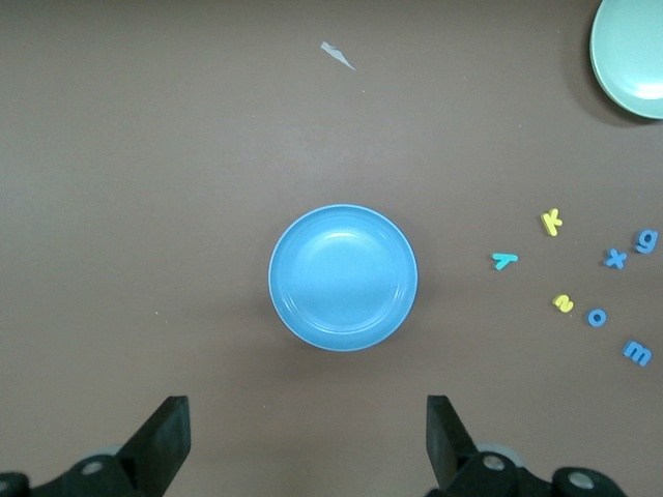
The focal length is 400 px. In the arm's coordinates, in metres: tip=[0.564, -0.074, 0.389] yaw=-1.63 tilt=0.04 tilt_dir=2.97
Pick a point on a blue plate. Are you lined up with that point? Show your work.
Blue plate: pixel (344, 264)
Going straight down, the gripper lands at: (328, 261)
Gap right in the image ≈ 0.021 m
Gap up in the image ≈ -0.004 m
Image right, in the arm's axes = (cos(yaw), sin(yaw)) = (cos(-1.63), sin(-1.63)) = (-0.059, -0.998)
Image up, in the arm's axes = (-sin(yaw), cos(yaw)) = (0.998, -0.059)
Move = gap right * image right + gap up * image up = 0.021 * (-0.059, -0.998) + (-0.004) * (0.998, -0.059) = (-0.005, -0.021) m
Target = tip + move = (0.564, -0.074) + (-0.005, -0.021) = (0.559, -0.095) m
Distance to move = sqrt((-0.005)^2 + (-0.021)^2) = 0.022 m
Lined up (within 0.02 m)? 0.022 >= 0.02, so no
